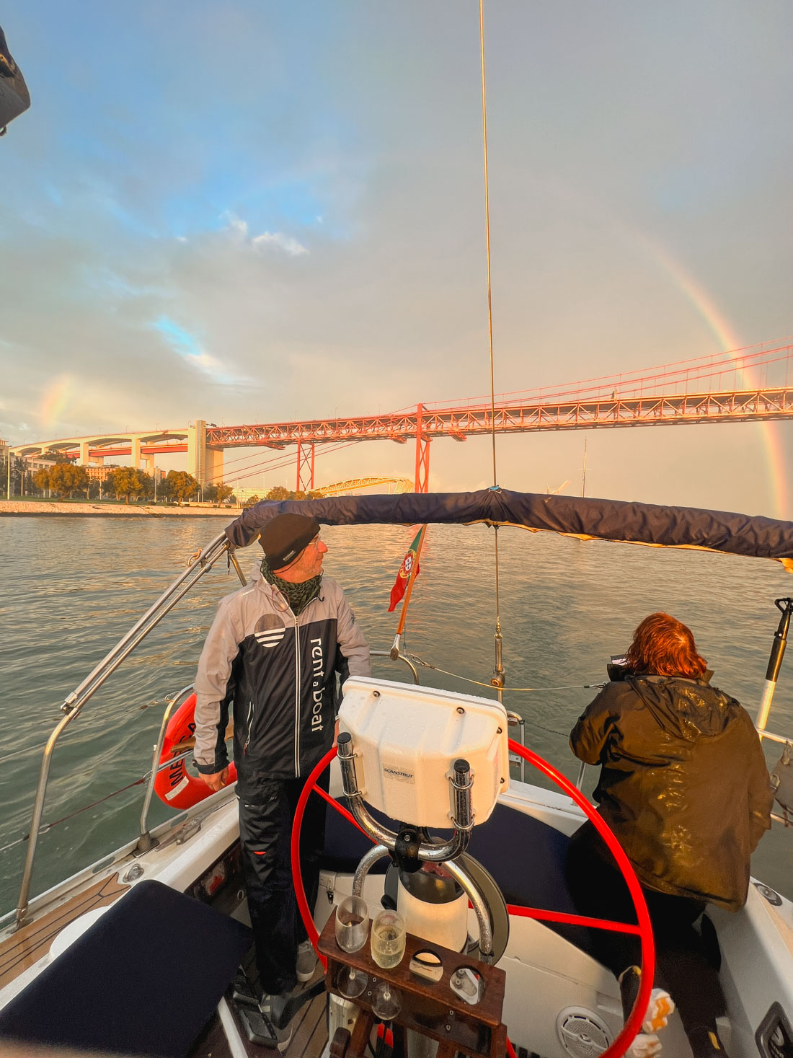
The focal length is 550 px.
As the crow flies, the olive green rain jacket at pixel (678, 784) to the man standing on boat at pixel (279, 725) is 1.20 m.
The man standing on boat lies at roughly 1.81 m from the camera.
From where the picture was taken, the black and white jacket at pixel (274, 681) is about 1.82 m away.
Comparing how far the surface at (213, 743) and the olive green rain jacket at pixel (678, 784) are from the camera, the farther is the surface at (213, 743).
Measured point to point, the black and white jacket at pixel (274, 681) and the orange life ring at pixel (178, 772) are 1.45 m apart.
